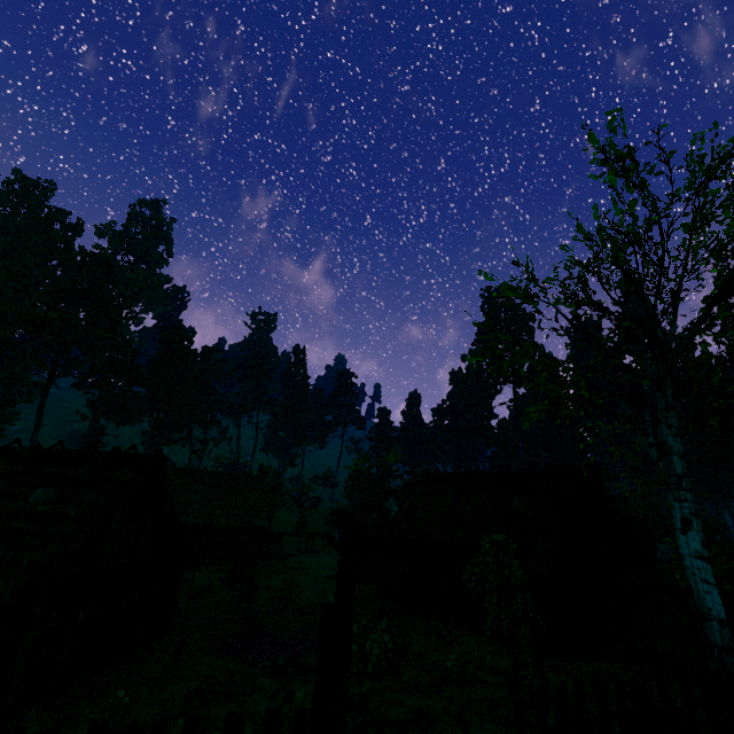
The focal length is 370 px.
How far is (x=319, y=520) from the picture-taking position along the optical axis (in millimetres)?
64812

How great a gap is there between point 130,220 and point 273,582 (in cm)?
8080

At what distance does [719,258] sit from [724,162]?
8.85 feet

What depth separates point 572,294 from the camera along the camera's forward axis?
14.7 metres

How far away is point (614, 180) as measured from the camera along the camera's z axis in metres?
9.34

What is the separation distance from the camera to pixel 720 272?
11266mm

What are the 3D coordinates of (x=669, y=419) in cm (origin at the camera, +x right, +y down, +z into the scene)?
(946, 163, 1148)

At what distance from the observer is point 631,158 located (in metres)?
10.3

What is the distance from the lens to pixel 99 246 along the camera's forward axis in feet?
235

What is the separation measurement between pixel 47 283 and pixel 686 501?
8229cm

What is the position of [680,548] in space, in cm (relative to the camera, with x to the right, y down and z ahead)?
(893, 518, 1045)

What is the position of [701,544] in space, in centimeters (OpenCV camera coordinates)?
(930, 493, 1021)

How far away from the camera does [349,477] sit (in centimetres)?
6375

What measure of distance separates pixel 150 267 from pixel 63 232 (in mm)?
15386

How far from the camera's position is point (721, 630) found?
937 cm

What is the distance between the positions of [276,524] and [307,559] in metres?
26.8

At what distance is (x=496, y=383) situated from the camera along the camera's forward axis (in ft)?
253
